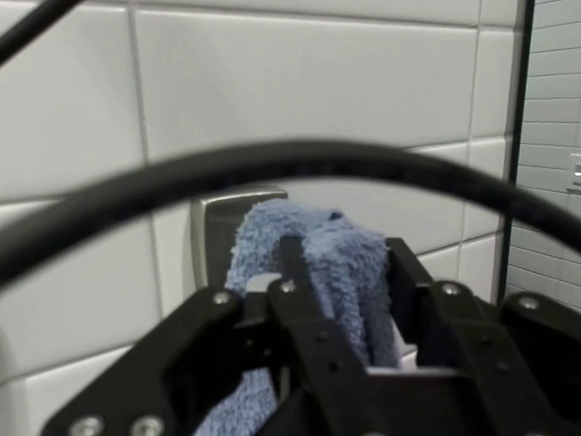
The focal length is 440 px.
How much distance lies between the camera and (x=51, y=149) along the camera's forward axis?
0.17m

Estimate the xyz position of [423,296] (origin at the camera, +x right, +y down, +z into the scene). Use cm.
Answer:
(3.9, 2.3, 13.3)

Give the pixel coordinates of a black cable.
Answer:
[299,159]

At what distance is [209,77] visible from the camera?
19.7 centimetres

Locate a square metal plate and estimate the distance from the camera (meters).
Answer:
[224, 227], 0.205 meters

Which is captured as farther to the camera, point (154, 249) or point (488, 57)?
point (488, 57)

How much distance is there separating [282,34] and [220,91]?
0.04 m

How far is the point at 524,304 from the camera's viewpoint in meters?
0.12

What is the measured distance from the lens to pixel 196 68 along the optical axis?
19.3 cm

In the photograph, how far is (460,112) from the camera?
298 mm

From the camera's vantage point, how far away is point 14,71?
0.15 meters

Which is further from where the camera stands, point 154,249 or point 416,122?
point 416,122

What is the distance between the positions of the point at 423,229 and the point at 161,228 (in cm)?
18.1

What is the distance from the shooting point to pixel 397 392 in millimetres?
87

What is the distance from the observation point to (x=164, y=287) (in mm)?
208

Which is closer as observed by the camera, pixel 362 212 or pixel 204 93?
pixel 204 93

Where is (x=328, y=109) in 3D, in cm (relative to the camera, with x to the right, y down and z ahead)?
(2.0, -5.8, 23.7)

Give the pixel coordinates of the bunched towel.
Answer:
(342, 261)

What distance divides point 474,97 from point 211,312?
26.1 centimetres

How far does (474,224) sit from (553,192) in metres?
1.41
